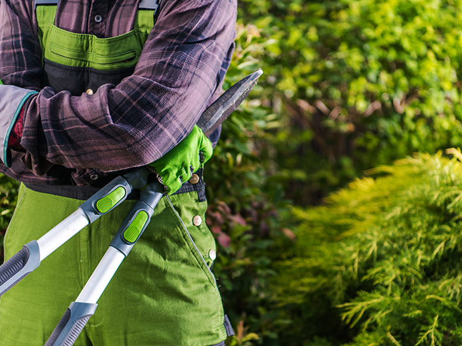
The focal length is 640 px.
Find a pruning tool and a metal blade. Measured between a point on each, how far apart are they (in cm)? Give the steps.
Pruning tool: at (111, 253), depth ≈ 124.8 cm
Metal blade: at (226, 103), depth ≈ 138.5 cm
Difference in the image plane ≈ 38.5 cm
Depth difference = 138.5 − 124.8 = 13.7 cm
Straight-line distance = √(difference in the image plane² + depth difference²) = √(38.5² + 13.7²) = 40.9 cm
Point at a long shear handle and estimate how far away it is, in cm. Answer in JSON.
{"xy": [94, 287], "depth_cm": 120.1}
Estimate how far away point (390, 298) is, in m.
1.874
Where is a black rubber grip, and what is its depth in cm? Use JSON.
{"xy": [60, 342], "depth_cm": 114.7}
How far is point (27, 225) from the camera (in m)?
1.415
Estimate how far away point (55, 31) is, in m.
1.404
